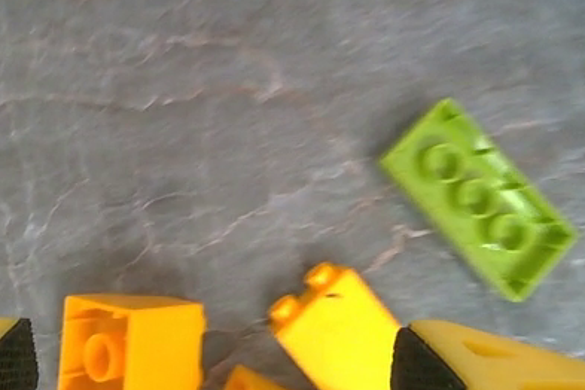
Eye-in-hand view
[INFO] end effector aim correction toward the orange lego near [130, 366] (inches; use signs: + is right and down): (-1, 2)
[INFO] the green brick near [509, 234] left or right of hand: right
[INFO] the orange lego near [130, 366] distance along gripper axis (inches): 2
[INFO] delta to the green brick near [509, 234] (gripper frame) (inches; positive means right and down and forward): (4, 2, 4)
